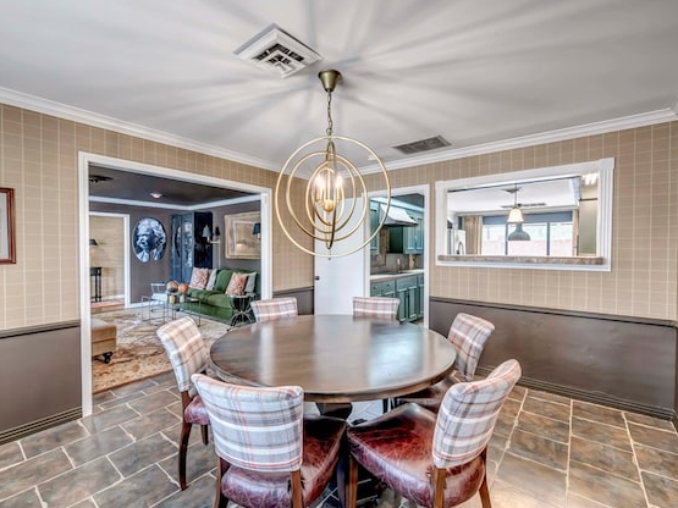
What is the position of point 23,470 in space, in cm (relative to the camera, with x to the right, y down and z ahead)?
(-197, 135, 205)

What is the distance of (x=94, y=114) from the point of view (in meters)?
2.71

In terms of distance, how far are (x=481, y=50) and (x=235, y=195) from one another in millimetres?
5659

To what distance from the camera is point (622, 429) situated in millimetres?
2661

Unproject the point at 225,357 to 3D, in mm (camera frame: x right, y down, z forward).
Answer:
(-643, 581, 1889)

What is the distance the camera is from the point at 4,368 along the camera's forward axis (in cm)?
235

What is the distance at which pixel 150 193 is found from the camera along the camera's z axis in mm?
6628

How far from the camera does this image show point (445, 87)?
7.70ft

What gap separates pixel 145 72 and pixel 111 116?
0.98m

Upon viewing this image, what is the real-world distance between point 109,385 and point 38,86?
8.88 ft

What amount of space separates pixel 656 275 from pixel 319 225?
3.73 meters

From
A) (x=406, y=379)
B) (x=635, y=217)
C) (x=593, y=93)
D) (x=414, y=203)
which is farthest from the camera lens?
(x=414, y=203)

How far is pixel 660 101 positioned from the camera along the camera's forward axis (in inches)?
103

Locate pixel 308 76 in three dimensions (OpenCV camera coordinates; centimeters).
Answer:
(-20, -114, 216)

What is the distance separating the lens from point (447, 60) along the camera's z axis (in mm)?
2001

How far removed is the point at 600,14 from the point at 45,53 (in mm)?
2898

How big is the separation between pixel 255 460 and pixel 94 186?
647 cm

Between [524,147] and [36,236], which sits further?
[524,147]

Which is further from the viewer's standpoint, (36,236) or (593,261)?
(593,261)

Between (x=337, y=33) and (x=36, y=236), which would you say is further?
(x=36, y=236)

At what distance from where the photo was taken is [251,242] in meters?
6.85

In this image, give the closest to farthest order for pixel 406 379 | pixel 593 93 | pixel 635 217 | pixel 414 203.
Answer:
pixel 406 379, pixel 593 93, pixel 635 217, pixel 414 203

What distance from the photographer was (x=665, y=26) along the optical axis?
1.73 metres
